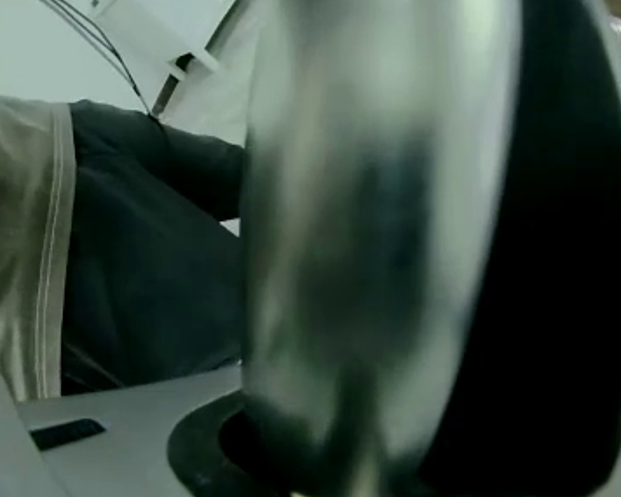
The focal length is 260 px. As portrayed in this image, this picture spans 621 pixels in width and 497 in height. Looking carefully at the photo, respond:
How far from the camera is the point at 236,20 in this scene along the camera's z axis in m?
1.499

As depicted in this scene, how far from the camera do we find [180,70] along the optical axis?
62.03 inches

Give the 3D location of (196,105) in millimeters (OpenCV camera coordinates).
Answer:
(-740, -869, 1482)

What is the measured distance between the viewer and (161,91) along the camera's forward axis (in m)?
1.659

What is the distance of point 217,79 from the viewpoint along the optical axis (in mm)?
1423

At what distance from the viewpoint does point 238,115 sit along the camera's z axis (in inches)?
49.09

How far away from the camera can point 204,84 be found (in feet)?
4.865

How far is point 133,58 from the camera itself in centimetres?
140.7

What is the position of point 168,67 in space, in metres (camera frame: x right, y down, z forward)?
(-1.024, -1.203, 1.506)

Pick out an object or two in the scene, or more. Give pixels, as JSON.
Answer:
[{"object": "wand", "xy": [388, 159]}]

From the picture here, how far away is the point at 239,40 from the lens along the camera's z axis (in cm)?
140.6
